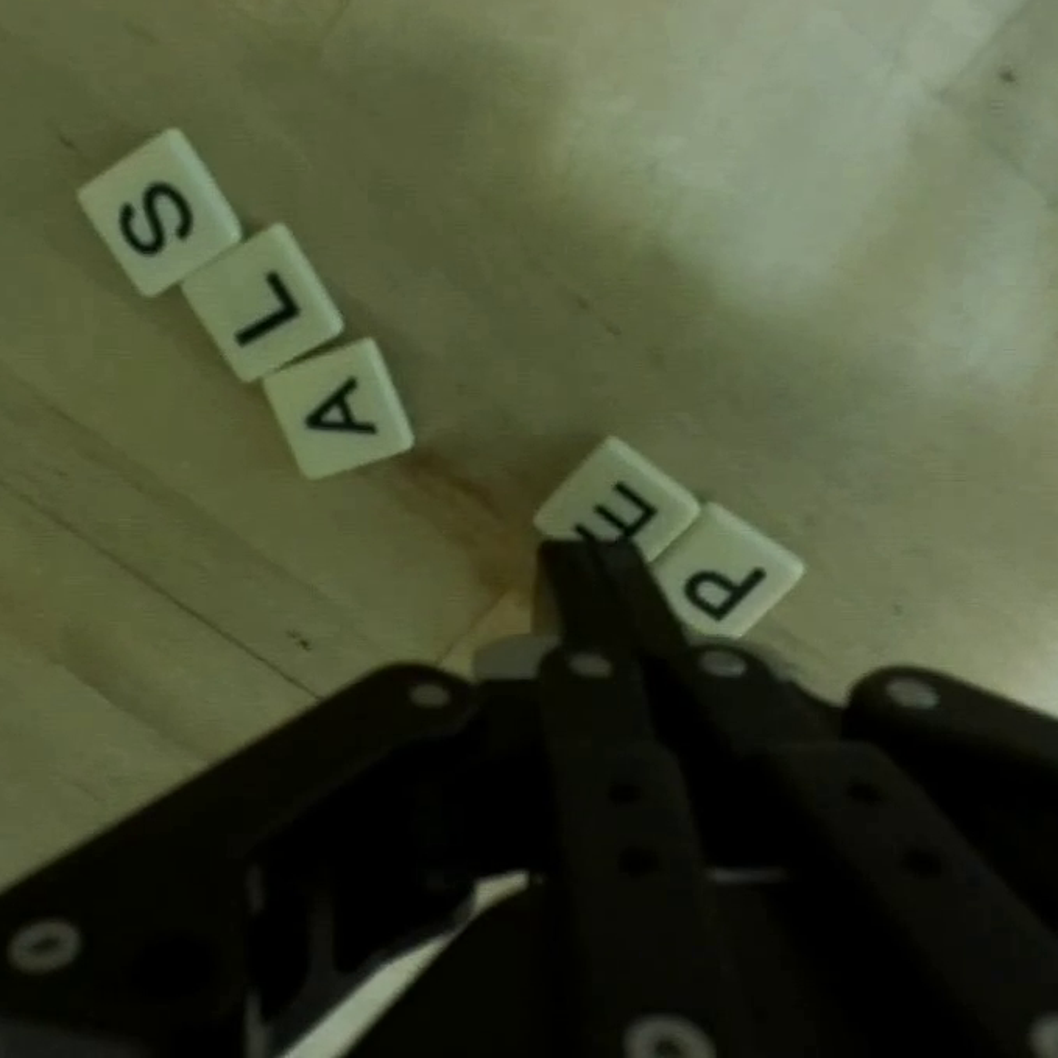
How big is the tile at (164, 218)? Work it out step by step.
Physical size ≈ 1.9 cm
Edges: (125, 159), (197, 268)
Size in the image = √((197 − 125)² + (268 − 159)²) = 131 px
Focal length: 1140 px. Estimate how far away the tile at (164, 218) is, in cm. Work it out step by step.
Depth = focal length × physical size / size in the image = 1140 × 1.9 / 131 = 16.5 cm
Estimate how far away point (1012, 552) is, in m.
0.173
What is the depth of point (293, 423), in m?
0.180
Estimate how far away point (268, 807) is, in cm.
10.1
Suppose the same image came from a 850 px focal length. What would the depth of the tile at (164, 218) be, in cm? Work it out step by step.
Depth = focal length × physical size / size in the image = 850 × 1.9 / 131 = 12.3 cm
